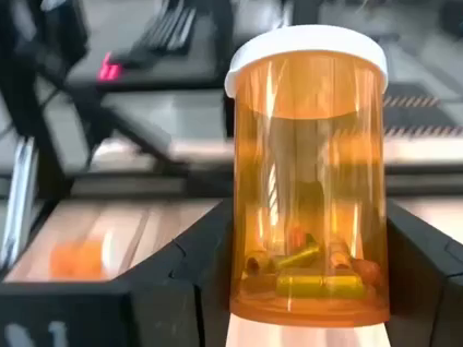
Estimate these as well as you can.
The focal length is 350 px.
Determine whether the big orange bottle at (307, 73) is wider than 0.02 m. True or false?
True.
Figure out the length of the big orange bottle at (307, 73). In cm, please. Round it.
Looks like 7 cm.
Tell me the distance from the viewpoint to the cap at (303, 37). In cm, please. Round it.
Looks like 9 cm.
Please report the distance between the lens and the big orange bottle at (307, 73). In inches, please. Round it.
About 3 in from the camera.
